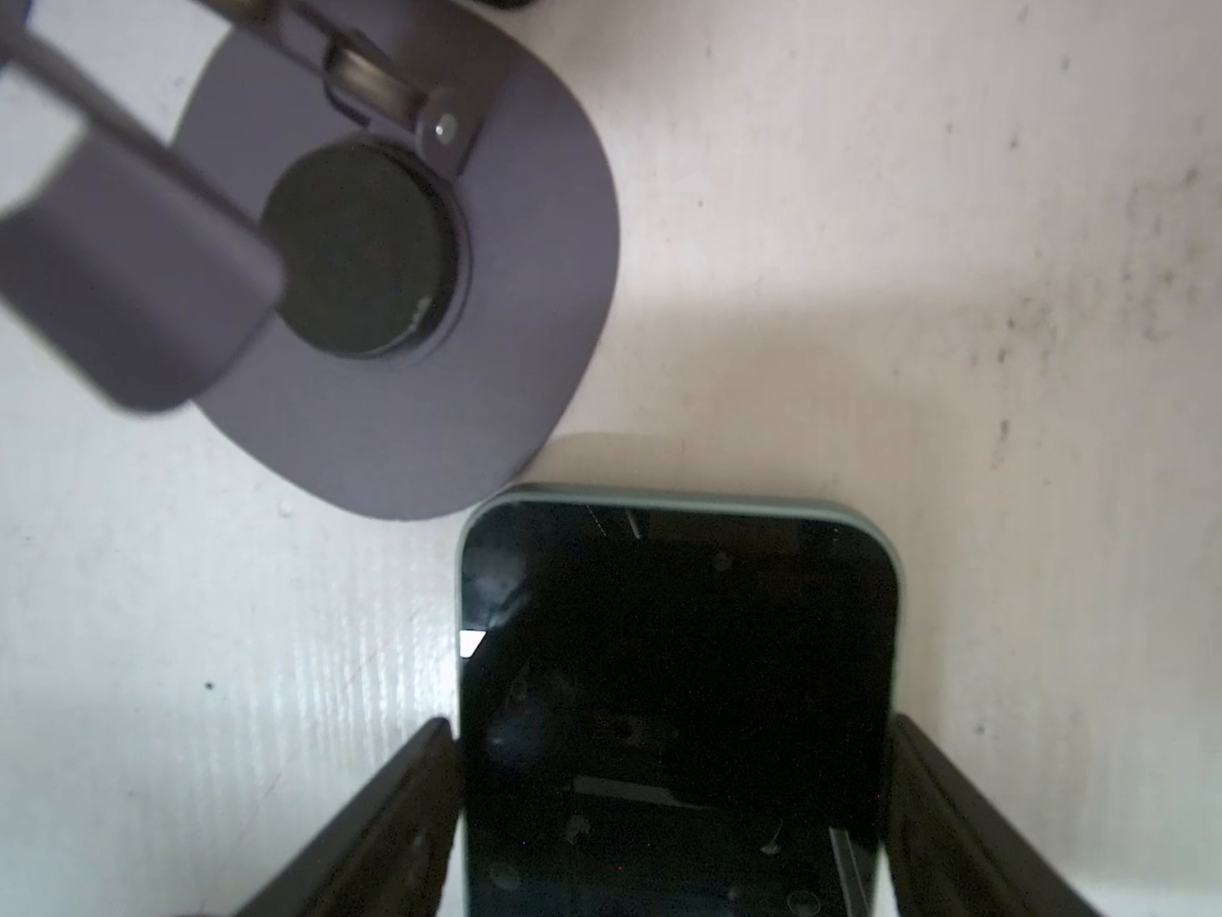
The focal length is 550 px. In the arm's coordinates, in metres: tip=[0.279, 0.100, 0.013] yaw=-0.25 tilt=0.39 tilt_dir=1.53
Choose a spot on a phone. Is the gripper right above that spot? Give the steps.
Phone: at (677, 721)
Where the gripper would land: (665, 747)
Error right in the image ≈ 0.002 m
Error up in the image ≈ 0.005 m
Image right, in the arm's axes = (cos(yaw), sin(yaw)) = (cos(-0.25), sin(-0.25)) = (0.969, -0.247)
Image up, in the arm's axes = (-sin(yaw), cos(yaw)) = (0.247, 0.969)
Move = error right × image right + error up × image up = 0.002 × (0.969, -0.247) + 0.005 × (0.247, 0.969) = (0.003, 0.004) m
New position = tip + move = (0.279, 0.100) + (0.003, 0.004) = (0.282, 0.104) m
Distance to move = √(0.003² + 0.004²) = 0.005 m
Lined up (within 0.02 m)? 0.005 < 0.02, so yes
